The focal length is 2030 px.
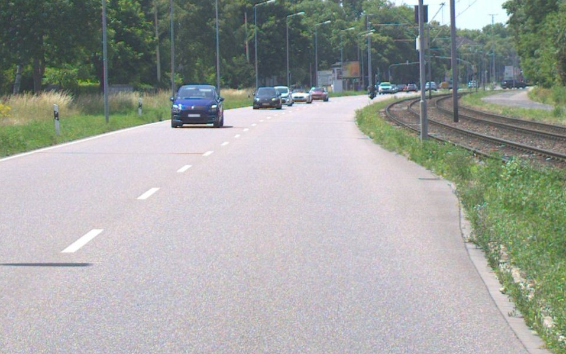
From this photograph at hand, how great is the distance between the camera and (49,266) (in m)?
17.5

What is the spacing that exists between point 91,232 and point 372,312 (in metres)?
8.18

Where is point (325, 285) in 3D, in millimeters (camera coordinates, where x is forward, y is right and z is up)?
(15803, 332, -834)

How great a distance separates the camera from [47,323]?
13223mm

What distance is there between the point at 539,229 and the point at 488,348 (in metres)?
7.97

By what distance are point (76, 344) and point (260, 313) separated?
2008mm

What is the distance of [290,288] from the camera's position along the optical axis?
50.8 feet

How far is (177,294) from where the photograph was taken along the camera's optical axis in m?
15.1

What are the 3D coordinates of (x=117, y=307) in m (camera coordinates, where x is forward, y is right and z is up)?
(14.22, -1.16, -0.91)

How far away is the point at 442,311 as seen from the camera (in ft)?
45.8

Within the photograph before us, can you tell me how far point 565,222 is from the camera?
18.6 metres

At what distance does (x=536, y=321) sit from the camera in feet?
43.1

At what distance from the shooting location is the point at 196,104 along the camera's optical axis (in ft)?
254

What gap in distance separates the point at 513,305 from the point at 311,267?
348 cm

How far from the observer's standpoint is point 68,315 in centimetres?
1367

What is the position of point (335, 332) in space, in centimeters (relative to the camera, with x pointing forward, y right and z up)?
(1284, 33, -97)
